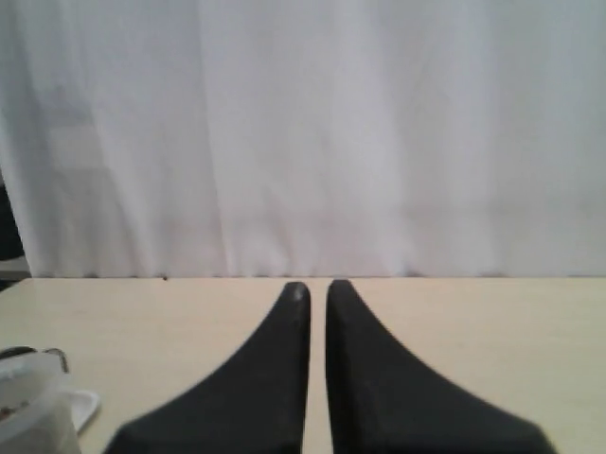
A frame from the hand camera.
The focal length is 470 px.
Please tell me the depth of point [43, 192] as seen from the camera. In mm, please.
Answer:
872 mm
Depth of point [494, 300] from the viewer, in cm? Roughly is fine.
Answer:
63 cm
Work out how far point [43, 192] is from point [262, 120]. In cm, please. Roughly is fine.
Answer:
46 cm
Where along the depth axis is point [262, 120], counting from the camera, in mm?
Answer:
709 mm
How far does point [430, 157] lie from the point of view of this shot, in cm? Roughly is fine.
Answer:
66 cm
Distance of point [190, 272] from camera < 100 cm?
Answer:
yes
